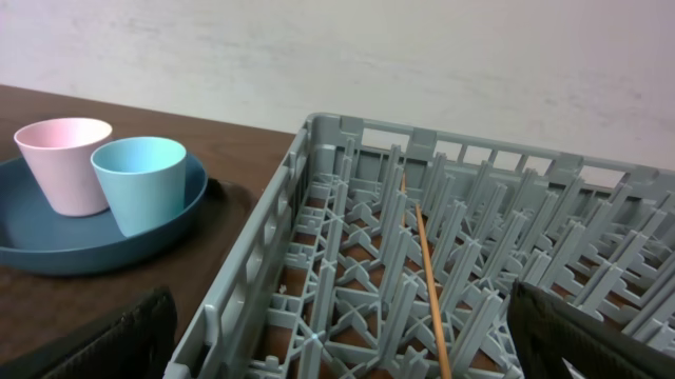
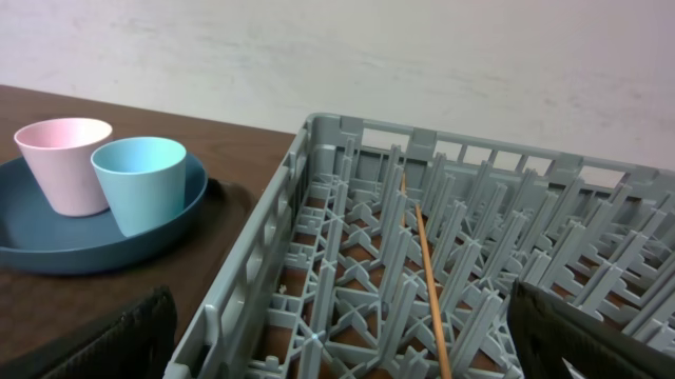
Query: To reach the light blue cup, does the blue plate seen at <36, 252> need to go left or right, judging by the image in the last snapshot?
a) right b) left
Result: a
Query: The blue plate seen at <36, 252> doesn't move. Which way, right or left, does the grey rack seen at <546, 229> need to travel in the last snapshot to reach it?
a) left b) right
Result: a
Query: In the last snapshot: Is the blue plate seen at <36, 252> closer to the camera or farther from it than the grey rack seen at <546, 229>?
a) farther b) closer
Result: b
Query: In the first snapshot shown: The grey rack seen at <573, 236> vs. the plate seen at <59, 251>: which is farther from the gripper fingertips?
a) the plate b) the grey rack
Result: b
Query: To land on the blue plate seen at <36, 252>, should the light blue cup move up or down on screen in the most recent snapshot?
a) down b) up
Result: a
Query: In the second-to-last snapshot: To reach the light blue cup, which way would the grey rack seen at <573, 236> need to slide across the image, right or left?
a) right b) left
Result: b
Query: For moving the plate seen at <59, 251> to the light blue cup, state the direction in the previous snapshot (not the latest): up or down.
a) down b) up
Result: b
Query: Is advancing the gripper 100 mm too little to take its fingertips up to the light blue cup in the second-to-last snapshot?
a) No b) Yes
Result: b
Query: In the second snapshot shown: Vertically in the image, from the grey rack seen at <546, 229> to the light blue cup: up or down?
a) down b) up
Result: b
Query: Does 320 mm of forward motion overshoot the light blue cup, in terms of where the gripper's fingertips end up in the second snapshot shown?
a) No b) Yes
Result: b
